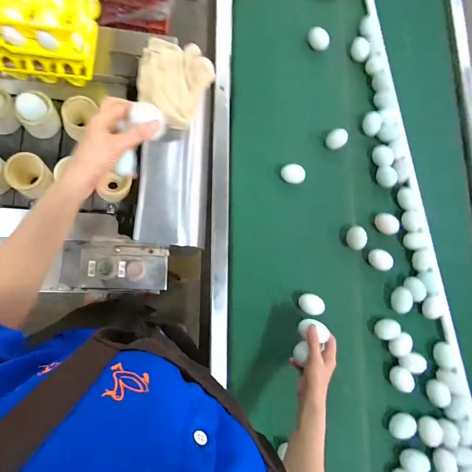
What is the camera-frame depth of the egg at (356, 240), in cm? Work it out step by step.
Edges: (356, 225), (356, 251)
Real size across the line of sight ≈ 6.0 cm
Size in the image = 251 - 225 = 26 px
Focal length ≈ 310 px
Distance = focal length × real size / size in the image = 310 × 6.0 / 26 = 71.5 cm
